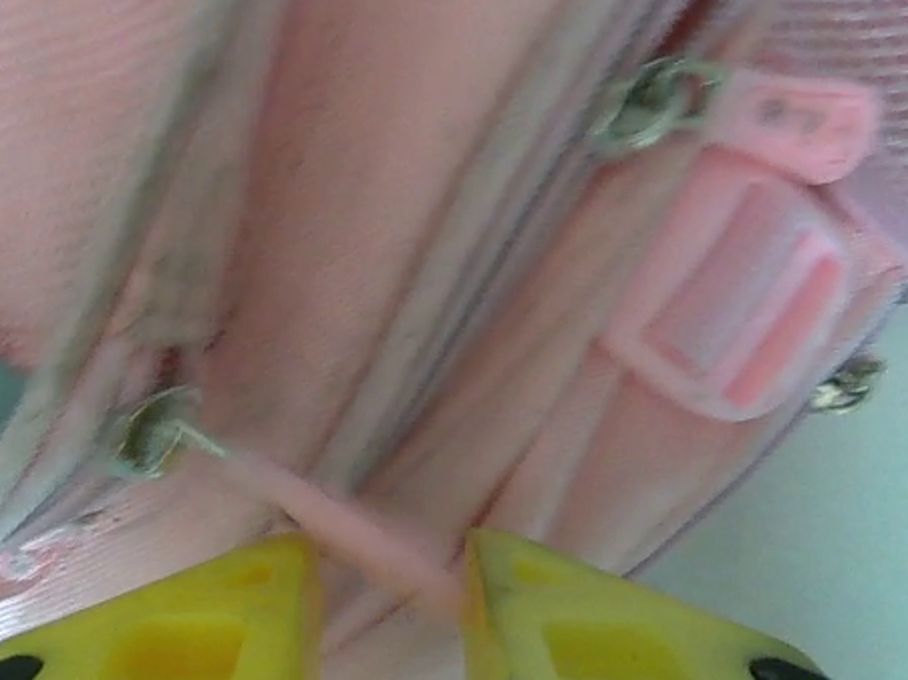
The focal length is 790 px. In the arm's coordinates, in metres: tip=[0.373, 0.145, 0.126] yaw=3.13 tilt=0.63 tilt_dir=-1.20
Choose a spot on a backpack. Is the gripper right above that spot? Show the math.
Backpack: at (490, 159)
Going straight down, the gripper lands at: (395, 573)
Gap right in the image ≈ 0.013 m
Gap up in the image ≈ 0.047 m
Image right, in the arm's axes = (cos(yaw), sin(yaw)) = (cos(3.13), sin(3.13)) = (-1.000, 0.012)
Image up, in the arm's axes = (-sin(yaw), cos(yaw)) = (-0.012, -1.000)
Move = gap right × image right + gap up × image up = 0.013 × (-1.000, 0.012) + 0.047 × (-0.012, -1.000) = (-0.014, -0.047) m
New position = tip + move = (0.373, 0.145) + (-0.014, -0.047) = (0.359, 0.098) m
Length of the move = √((-0.014)² + (-0.047)²) = 0.049 m
Lined up (within 0.02 m)? 0.049 ≥ 0.02, so no
